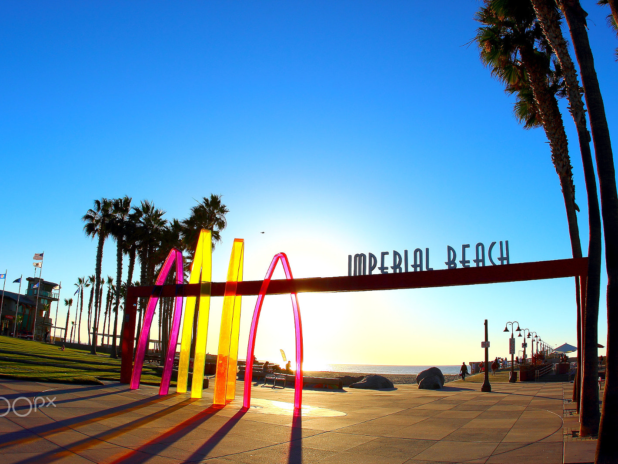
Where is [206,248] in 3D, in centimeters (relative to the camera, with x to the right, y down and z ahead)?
(-406, 67, 1759)

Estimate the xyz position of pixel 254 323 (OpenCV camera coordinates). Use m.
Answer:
(-2.01, 3.32, 16.20)

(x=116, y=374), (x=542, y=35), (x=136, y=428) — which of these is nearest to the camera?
(x=136, y=428)

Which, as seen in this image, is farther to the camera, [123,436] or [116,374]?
[116,374]

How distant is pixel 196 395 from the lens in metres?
16.4

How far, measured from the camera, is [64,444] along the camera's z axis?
27.1 feet

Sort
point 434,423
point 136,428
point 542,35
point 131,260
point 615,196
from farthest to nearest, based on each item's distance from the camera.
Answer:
point 131,260 > point 542,35 > point 434,423 > point 136,428 > point 615,196

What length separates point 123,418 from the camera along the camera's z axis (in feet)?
37.3

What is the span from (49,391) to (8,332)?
68575 mm

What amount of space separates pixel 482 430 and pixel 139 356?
42.6 feet

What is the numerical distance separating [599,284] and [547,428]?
13.0ft

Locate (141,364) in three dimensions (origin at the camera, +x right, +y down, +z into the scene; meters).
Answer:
(-6.88, 5.44, 18.08)

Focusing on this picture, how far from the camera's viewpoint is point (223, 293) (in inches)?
675

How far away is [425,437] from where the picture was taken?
11056 millimetres

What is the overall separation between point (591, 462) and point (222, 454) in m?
6.59

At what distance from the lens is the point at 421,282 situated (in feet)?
45.2

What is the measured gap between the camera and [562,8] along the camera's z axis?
9.97 metres

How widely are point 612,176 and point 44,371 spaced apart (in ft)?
74.4

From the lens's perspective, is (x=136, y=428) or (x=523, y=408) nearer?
(x=136, y=428)

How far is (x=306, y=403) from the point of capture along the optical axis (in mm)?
17689

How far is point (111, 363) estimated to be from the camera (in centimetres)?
3261

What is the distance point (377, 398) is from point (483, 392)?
24.0 feet
